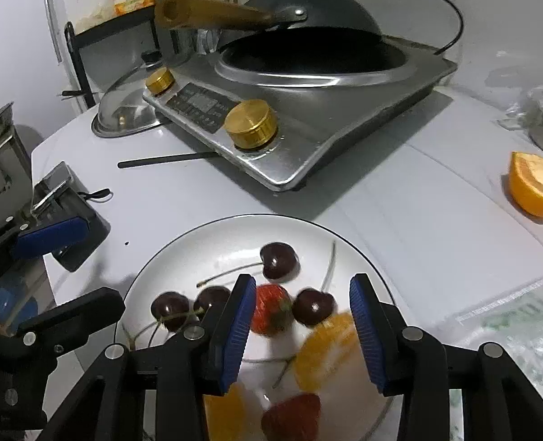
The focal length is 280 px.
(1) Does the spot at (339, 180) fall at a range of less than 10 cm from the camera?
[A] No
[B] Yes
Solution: A
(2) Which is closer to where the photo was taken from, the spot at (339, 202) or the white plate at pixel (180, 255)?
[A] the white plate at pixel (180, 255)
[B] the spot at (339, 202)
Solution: A
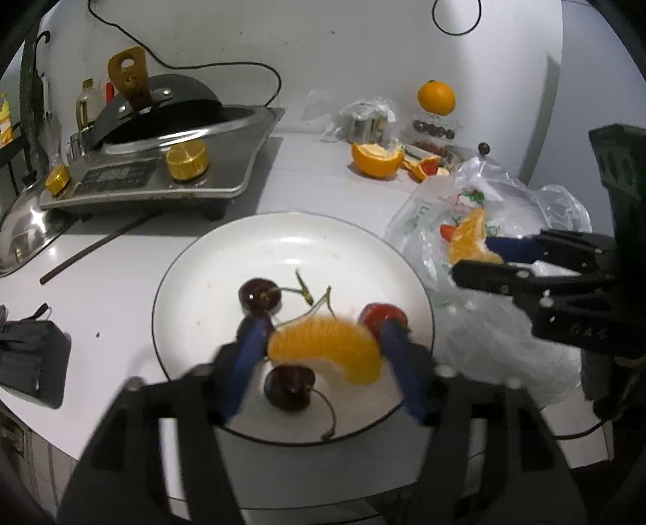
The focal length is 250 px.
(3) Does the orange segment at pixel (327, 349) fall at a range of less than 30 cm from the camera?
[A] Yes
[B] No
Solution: A
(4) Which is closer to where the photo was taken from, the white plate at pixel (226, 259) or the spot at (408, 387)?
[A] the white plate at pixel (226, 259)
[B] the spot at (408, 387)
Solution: B
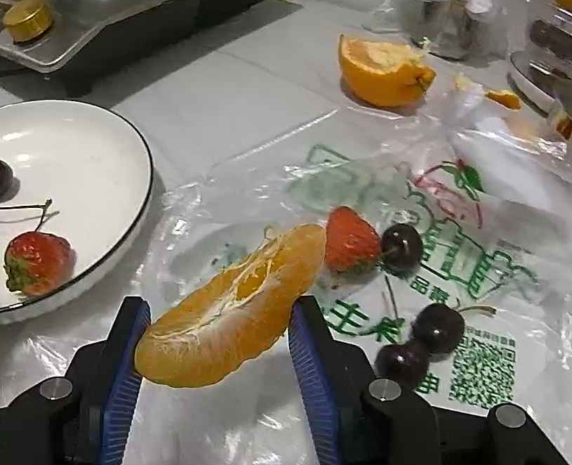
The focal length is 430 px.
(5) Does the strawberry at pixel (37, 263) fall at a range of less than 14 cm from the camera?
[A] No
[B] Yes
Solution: A
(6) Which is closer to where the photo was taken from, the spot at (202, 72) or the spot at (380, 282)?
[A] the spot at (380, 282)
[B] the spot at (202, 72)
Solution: A
